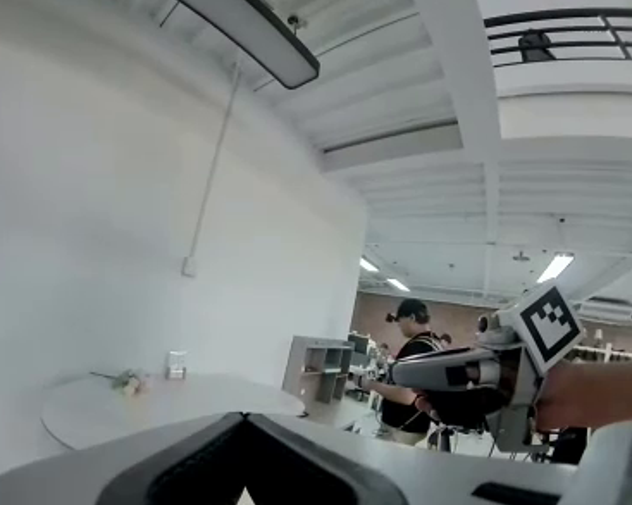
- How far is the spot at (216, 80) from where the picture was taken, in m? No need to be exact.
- 1.4 m
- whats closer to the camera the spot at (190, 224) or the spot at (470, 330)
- the spot at (190, 224)
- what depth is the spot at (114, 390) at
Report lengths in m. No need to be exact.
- 0.7 m
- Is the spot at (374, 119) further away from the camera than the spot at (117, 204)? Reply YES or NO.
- YES
